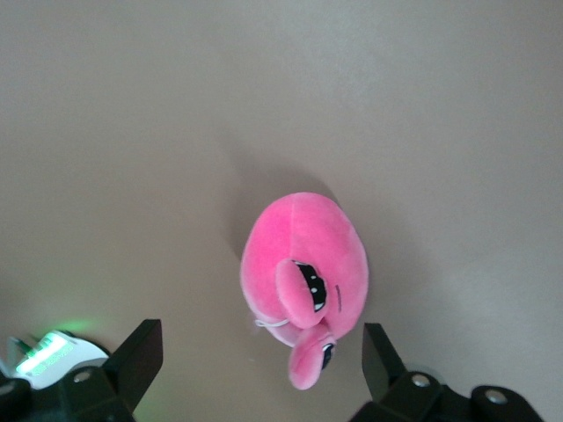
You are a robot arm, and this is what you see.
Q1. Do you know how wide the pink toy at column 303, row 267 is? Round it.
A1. ~6 in.

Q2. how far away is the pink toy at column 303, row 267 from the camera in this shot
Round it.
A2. ~12 in.

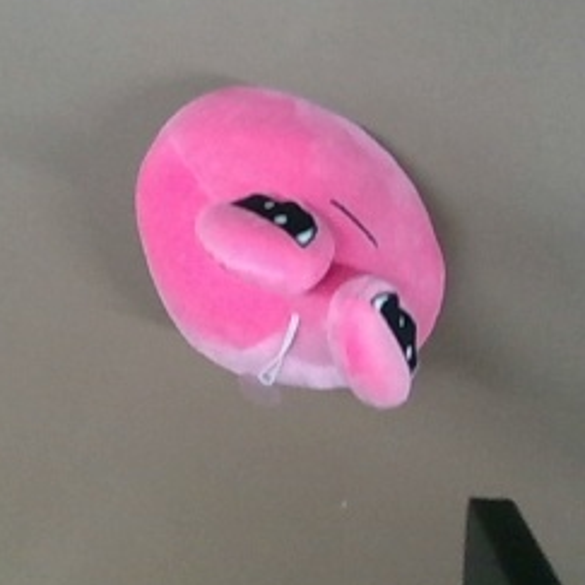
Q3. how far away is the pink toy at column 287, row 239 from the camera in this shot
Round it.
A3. ~16 in.

